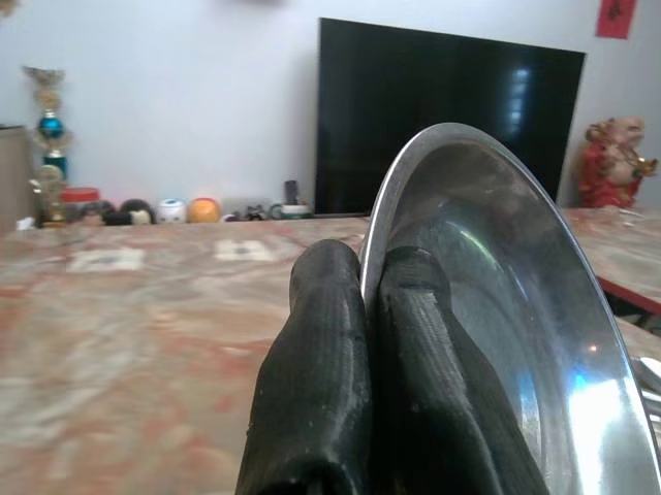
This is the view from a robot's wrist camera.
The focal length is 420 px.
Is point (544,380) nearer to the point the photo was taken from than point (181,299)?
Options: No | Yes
Yes
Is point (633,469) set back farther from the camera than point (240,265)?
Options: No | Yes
No
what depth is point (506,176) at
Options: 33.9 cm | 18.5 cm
18.5 cm
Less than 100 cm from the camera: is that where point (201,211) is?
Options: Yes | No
No
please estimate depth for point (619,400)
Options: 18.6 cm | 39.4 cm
18.6 cm
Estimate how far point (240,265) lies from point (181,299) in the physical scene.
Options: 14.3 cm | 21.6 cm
14.3 cm
